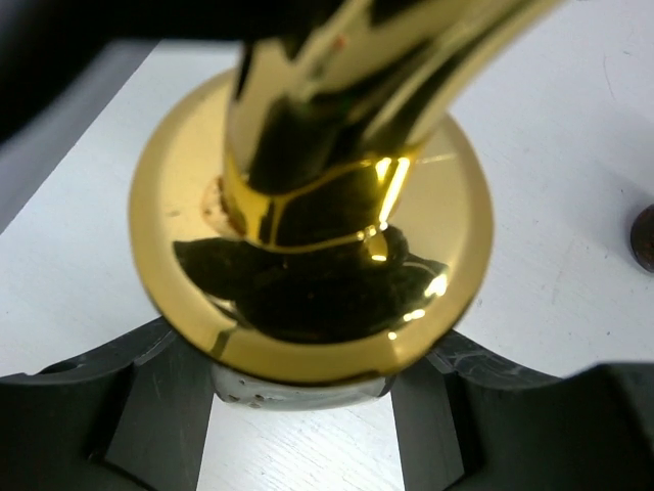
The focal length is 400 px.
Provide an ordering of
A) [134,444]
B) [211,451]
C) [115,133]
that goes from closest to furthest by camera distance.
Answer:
[134,444], [211,451], [115,133]

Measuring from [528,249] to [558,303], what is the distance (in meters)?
0.05

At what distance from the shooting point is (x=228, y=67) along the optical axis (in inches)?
12.49

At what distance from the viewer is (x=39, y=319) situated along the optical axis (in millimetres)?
277

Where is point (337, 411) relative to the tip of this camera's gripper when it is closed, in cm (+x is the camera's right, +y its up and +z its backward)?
(1.9, -10.1, -14.2)

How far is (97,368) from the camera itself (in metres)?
0.07

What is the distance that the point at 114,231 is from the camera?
29.0 centimetres

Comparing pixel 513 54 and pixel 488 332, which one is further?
pixel 513 54

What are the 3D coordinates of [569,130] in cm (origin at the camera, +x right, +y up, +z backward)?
(21.7, 10.3, -34.4)

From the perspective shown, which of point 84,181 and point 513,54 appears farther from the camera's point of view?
point 513,54

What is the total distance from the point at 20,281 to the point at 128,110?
145mm

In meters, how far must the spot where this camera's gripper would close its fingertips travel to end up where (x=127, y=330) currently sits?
0.19

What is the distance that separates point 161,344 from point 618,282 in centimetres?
37.3

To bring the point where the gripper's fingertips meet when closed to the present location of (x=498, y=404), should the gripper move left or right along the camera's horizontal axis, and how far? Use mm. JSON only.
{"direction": "right", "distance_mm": 30}

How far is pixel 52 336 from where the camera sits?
0.28 m

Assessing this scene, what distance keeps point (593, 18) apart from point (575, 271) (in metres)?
0.23

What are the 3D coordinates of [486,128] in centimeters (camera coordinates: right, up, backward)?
(14.1, 10.2, -33.5)

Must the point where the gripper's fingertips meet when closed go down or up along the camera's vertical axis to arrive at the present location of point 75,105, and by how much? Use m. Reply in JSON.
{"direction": "up", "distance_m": 0.129}

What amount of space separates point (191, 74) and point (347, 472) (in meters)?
0.32

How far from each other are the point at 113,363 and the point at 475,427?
0.07 meters

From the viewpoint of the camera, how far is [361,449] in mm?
290

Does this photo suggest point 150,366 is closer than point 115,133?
Yes

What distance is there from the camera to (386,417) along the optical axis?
0.29 metres

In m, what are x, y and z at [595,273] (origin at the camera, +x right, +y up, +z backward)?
(0.229, -0.020, -0.329)

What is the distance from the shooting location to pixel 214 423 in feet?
0.92

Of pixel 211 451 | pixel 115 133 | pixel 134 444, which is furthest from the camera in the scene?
pixel 115 133

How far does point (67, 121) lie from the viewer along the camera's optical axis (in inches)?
12.02
